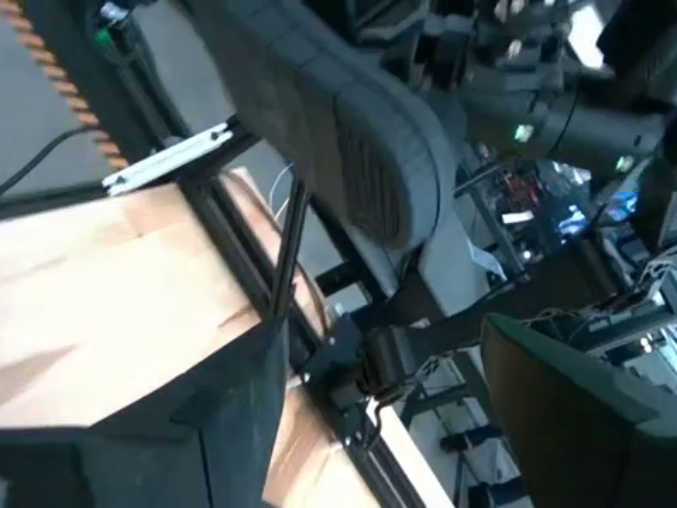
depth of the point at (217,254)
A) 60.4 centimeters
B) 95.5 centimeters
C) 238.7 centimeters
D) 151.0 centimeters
A
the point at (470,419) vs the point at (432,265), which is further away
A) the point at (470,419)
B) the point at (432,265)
A
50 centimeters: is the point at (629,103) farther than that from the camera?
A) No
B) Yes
A
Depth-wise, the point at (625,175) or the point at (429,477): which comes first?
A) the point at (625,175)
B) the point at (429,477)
A
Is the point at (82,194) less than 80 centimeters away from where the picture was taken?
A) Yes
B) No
A
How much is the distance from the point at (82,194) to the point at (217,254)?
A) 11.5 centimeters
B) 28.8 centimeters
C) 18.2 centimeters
C
